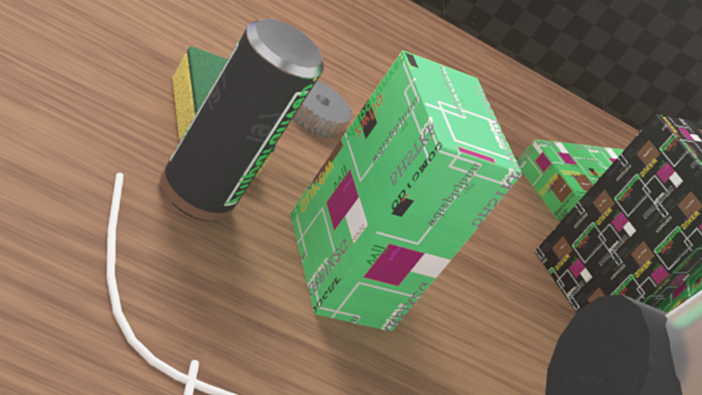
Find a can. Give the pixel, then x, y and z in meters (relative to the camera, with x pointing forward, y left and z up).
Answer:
(241, 119), at (0.672, 0.067, 0.047)

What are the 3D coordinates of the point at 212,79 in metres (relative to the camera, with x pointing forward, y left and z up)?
(0.794, 0.099, 0.085)

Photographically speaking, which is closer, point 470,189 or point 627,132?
point 470,189

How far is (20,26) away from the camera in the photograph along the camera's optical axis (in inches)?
30.50

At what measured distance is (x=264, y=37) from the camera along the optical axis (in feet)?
2.160

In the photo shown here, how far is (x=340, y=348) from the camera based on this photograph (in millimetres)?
705

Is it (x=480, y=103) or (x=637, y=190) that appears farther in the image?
(x=637, y=190)

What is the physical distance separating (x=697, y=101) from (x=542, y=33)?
0.674ft

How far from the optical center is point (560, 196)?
3.245 feet

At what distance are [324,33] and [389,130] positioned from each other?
1.131ft

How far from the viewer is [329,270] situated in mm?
713

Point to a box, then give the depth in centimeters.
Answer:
[648, 217], 84.3 centimeters

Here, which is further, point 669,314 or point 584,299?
point 584,299

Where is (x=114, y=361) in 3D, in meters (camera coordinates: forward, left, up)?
(0.598, 0.128, -0.089)

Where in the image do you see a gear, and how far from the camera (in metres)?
(323, 112), 0.874 metres

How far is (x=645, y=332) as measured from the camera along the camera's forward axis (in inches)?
21.78

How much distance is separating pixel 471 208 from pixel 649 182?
228 mm

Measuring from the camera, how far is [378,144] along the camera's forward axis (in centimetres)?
69.9

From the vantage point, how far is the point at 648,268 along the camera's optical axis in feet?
2.756

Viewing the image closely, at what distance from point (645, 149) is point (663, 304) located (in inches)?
4.69
